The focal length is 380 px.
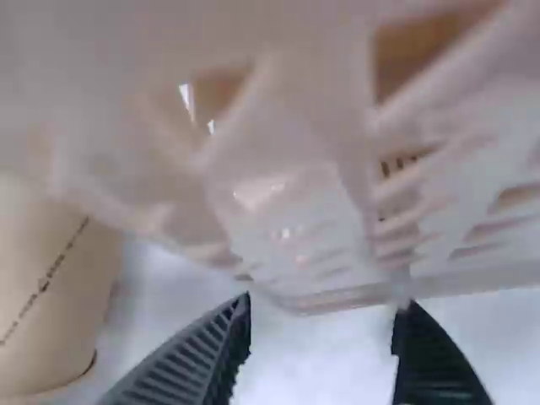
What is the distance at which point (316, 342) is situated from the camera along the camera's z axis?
0.147 m

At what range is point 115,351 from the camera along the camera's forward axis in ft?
0.513

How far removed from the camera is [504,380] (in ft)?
0.471

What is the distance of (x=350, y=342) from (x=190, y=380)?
6.9cm

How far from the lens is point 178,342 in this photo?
111 millimetres

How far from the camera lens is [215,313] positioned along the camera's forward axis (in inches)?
4.95

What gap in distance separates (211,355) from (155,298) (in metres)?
0.047

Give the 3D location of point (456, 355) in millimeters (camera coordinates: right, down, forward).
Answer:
(50, 41, 103)

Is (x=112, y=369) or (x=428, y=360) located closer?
(x=428, y=360)

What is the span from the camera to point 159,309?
5.88 inches

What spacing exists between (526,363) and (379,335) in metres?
0.056

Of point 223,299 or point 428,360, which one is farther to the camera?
point 223,299

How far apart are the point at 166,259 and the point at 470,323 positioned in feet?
0.374

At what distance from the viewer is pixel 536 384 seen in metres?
0.145

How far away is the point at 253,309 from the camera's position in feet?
0.490

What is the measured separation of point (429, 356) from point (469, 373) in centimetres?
1.0

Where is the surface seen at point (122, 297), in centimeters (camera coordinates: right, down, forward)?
(-5.8, 3.7, 15.0)

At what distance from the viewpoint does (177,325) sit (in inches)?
5.95

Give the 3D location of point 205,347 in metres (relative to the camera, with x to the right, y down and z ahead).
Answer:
(-0.019, 0.042, 0.112)

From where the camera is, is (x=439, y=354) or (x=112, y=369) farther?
(x=112, y=369)

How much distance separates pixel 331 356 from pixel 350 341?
0.033 ft
